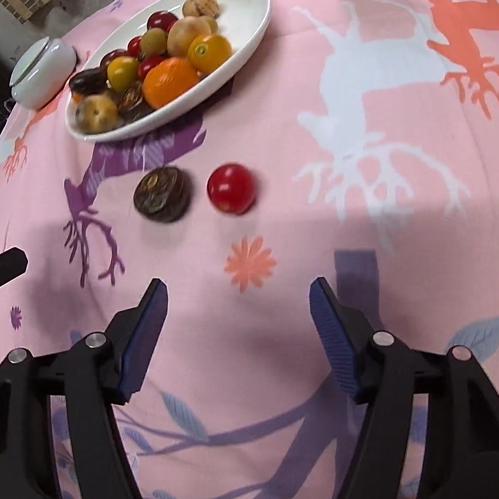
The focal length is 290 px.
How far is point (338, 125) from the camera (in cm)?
17.7
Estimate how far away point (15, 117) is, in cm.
42.7
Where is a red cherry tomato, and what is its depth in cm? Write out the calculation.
Location: (232, 187)
Endpoints: (231, 163), (231, 213)
Size in pixels = 213 - 163 = 50 px
True size ≈ 3.0 cm
Distance from the camera = focal length × true size / size in pixels = 290 × 3.0 / 50 = 17.4 cm
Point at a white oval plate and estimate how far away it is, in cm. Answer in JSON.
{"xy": [244, 16], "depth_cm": 25.2}
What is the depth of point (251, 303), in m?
0.159
